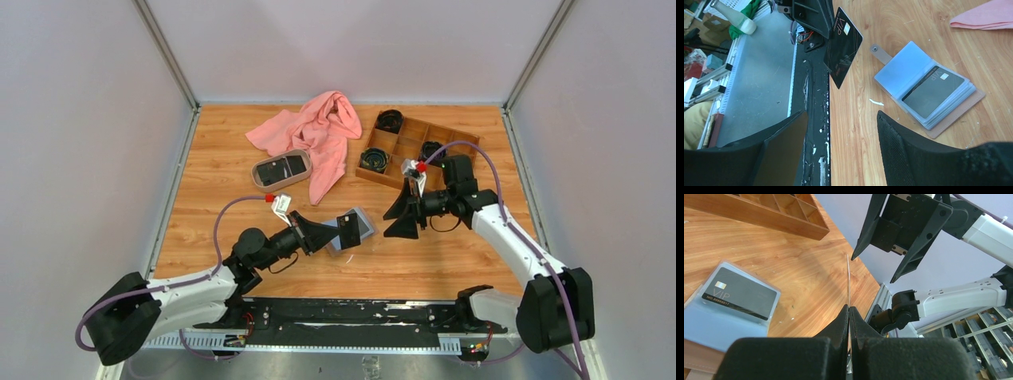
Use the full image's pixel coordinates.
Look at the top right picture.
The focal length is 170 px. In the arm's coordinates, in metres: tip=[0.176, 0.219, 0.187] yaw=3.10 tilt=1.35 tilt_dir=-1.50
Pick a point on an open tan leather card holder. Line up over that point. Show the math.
Open tan leather card holder: pixel (905, 67)
Where the gripper would land: (889, 142)
Gap right in the image ≈ 0.049 m
Gap up in the image ≈ 0.126 m
Image right, in the arm's axes = (cos(yaw), sin(yaw)) = (cos(3.10), sin(3.10)) = (-0.999, 0.042)
Image up, in the arm's axes = (-sin(yaw), cos(yaw)) = (-0.042, -0.999)
Move = gap right × image right + gap up × image up = 0.049 × (-0.999, 0.042) + 0.126 × (-0.042, -0.999) = (-0.054, -0.124) m
Goal = tip + move = (0.176, 0.219) + (-0.054, -0.124) = (0.122, 0.095) m
Distance to move = √((-0.054)² + (-0.124)²) = 0.135 m
Lined up before the move (within 0.02 m)? 0.135 ≥ 0.02, so no
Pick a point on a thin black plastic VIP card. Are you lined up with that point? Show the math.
Thin black plastic VIP card: pixel (842, 46)
Where the gripper would land: (889, 142)
Gap right in the image ≈ -0.001 m
Gap up in the image ≈ 0.080 m
Image right, in the arm's axes = (cos(yaw), sin(yaw)) = (cos(3.10), sin(3.10)) = (-0.999, 0.042)
Image up, in the arm's axes = (-sin(yaw), cos(yaw)) = (-0.042, -0.999)
Move = gap right × image right + gap up × image up = -0.001 × (-0.999, 0.042) + 0.080 × (-0.042, -0.999) = (-0.002, -0.080) m
Goal = tip + move = (0.176, 0.219) + (-0.002, -0.080) = (0.174, 0.139) m
Distance to move = √((-0.002)² + (-0.080)²) = 0.080 m
Lined up (within 0.02 m)? 0.080 ≥ 0.02, so no
